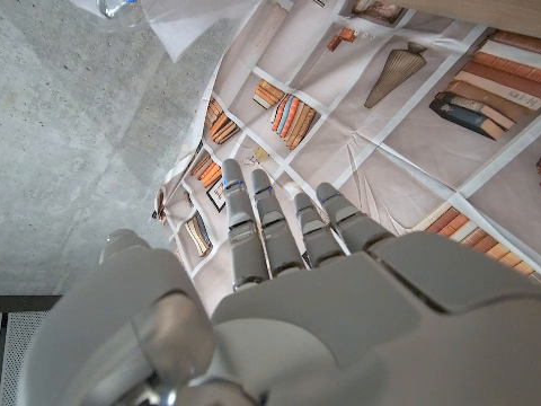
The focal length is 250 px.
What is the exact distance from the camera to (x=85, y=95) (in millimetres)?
749

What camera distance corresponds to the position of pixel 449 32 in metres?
0.516

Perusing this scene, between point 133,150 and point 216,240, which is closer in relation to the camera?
point 216,240

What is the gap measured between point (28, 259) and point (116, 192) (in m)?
0.444

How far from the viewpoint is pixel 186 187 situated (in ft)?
3.079

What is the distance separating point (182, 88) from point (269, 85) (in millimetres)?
354

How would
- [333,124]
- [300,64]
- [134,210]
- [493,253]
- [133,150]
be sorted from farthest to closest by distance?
[134,210] → [133,150] → [300,64] → [333,124] → [493,253]

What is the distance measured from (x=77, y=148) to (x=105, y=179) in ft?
0.500

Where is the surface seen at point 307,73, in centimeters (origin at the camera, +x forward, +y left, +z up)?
(71.2, -9.6, 32.5)

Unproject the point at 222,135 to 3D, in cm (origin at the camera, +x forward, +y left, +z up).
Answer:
(88.2, 17.4, 21.8)

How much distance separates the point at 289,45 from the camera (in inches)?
30.60

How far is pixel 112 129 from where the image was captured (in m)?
0.848

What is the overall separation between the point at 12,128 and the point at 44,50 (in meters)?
0.241

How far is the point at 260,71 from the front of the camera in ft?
2.693

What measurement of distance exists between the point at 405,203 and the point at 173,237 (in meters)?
0.759

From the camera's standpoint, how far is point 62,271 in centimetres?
105.7

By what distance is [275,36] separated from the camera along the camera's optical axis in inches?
32.14

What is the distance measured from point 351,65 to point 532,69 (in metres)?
0.309

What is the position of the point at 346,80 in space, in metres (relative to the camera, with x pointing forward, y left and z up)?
(0.628, -0.177, 0.267)

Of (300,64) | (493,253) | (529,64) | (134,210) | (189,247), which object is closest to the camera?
(493,253)

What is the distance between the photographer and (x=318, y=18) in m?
0.728

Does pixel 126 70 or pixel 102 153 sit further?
pixel 102 153

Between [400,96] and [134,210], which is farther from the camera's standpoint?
[134,210]
